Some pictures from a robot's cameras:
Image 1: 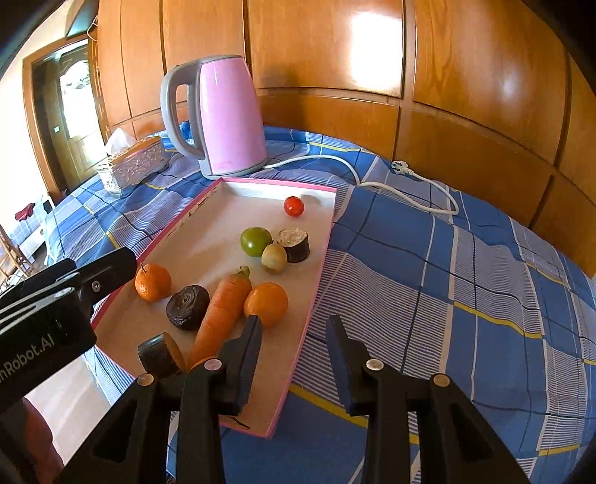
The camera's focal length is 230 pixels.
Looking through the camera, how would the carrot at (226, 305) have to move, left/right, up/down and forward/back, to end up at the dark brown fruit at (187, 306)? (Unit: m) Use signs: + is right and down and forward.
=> (-0.036, +0.003, +0.001)
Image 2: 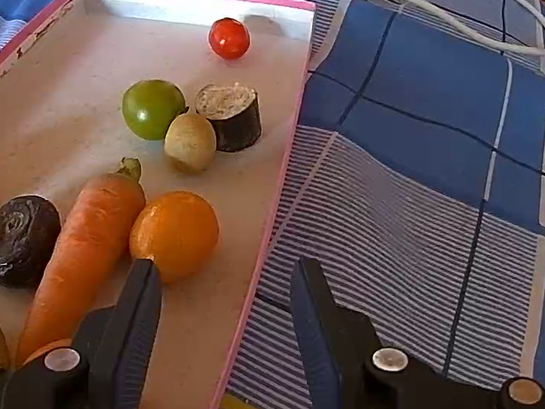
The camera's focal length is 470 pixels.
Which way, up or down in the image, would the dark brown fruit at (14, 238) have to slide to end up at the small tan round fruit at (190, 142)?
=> up
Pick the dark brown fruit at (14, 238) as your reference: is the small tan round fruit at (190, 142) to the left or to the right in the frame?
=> right
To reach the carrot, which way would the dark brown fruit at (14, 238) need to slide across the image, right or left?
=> right
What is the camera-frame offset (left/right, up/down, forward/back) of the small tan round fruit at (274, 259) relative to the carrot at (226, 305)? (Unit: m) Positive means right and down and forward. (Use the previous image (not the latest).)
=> (+0.035, -0.036, +0.045)
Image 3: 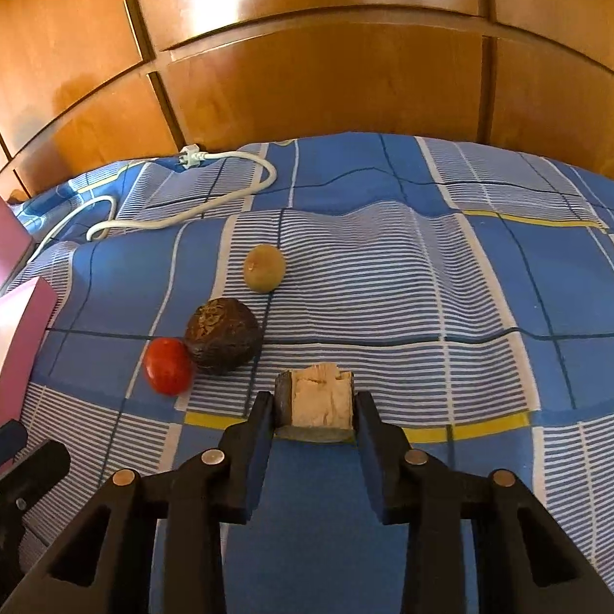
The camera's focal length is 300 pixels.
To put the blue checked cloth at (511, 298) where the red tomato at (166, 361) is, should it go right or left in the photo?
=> left
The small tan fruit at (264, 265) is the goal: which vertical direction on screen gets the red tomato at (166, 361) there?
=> up
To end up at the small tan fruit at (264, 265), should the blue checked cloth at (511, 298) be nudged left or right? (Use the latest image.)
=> left
